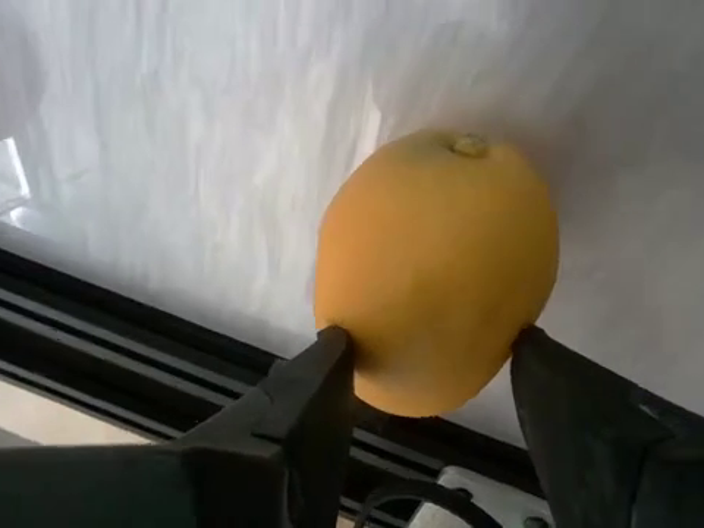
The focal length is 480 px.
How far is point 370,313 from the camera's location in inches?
3.79

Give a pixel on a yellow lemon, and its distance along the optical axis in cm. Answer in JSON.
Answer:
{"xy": [439, 272], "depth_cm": 9.1}

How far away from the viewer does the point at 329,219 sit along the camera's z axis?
0.109m

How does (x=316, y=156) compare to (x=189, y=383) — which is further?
(x=189, y=383)

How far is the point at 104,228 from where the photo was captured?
201 mm

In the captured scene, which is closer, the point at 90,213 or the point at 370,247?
the point at 370,247

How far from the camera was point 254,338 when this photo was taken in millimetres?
210

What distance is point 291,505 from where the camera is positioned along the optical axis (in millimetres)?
61

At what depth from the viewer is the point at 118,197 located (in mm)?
189

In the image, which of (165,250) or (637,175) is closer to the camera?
(637,175)

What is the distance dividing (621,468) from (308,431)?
0.141 feet

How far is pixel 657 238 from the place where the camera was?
13.1 centimetres

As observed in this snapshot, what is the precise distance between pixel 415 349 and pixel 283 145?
88mm

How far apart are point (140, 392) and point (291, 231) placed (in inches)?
4.95

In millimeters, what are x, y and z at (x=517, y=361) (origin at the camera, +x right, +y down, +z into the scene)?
(35, 21, 98)

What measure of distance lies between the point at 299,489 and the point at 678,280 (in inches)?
5.12

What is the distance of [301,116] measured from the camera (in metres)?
0.147

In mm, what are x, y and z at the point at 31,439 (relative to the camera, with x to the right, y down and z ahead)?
(-199, 109, 309)
